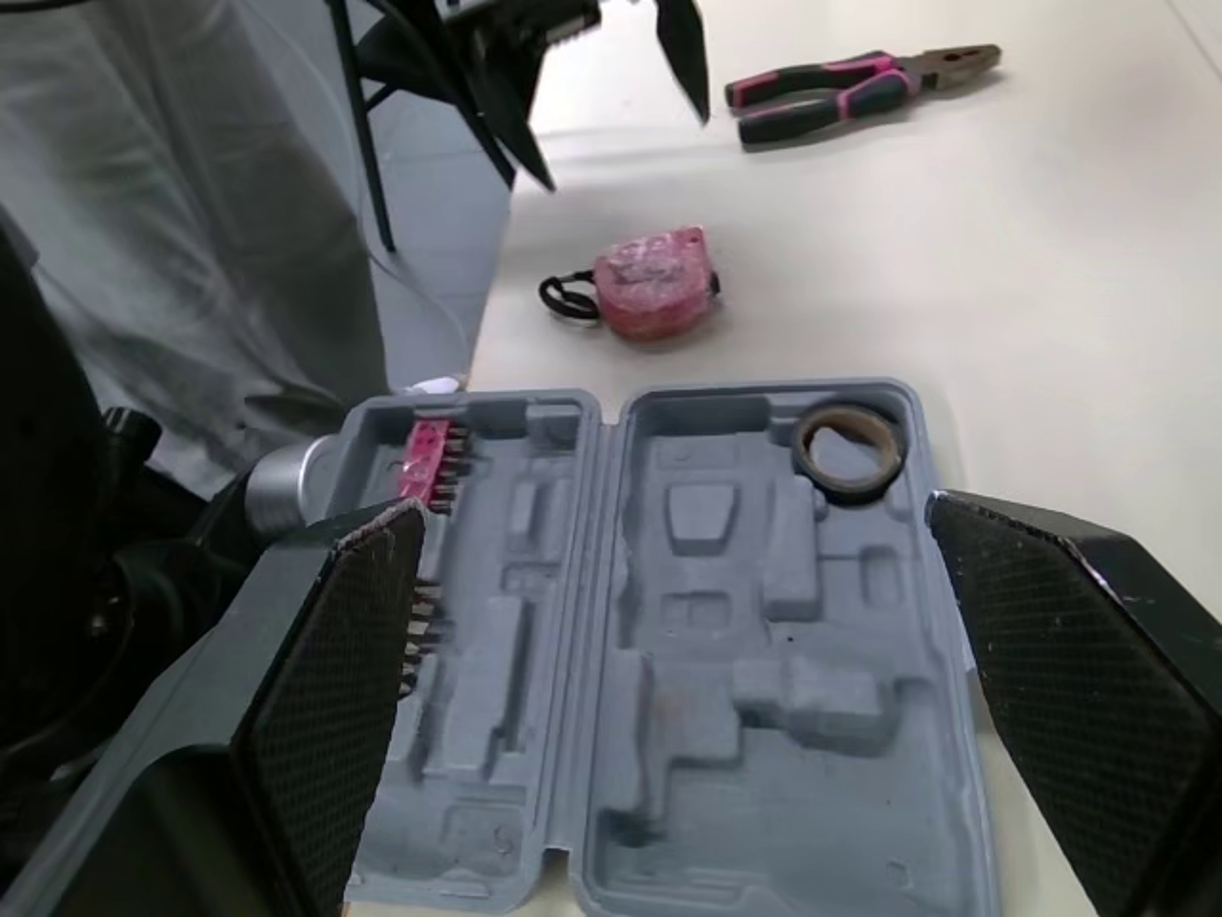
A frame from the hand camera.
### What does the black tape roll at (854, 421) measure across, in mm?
42 millimetres.

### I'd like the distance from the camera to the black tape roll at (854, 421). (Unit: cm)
30.3 centimetres.

